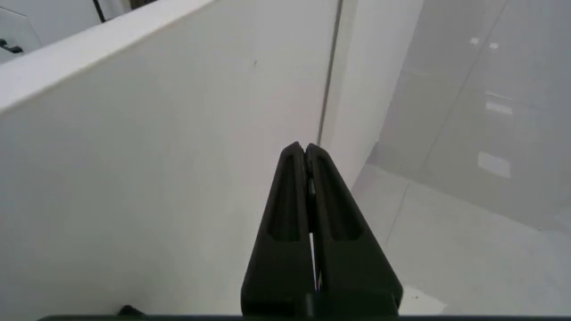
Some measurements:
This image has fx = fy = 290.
Question: What's the camera's distance to pixel x=501, y=123?
A: 84 centimeters
B: 47 centimeters
C: 26 centimeters
D: 151 centimeters
Answer: A

Question: What's the camera's distance to pixel x=430, y=290?
A: 76 centimeters
B: 48 centimeters
C: 120 centimeters
D: 31 centimeters
Answer: A

Question: Please give distance of pixel x=384, y=121 from pixel x=504, y=186.
A: 44 centimeters
B: 117 centimeters
C: 72 centimeters
Answer: A

Question: Find the depth of pixel x=529, y=202.
A: 44 centimeters
B: 94 centimeters
Answer: B

Question: depth of pixel x=504, y=186
A: 272 centimeters
B: 461 centimeters
C: 95 centimeters
D: 161 centimeters
Answer: C

Question: Please give distance of pixel x=384, y=225 from pixel x=501, y=123.
A: 69 centimeters
B: 30 centimeters
C: 45 centimeters
Answer: C

